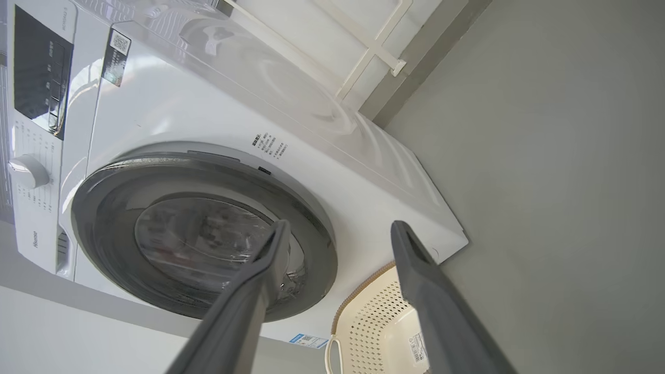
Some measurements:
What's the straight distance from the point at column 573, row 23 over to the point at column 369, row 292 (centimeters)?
Estimated: 76.3 centimeters.

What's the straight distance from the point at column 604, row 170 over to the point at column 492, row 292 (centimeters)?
Estimated: 27.0 centimeters.

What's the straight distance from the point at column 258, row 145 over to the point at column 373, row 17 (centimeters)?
Estimated: 91.0 centimeters.

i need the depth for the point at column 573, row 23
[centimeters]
It's about 53.8 centimeters away.

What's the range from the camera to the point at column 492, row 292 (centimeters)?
About 45.7 centimeters.

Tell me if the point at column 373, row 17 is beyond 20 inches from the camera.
Yes.

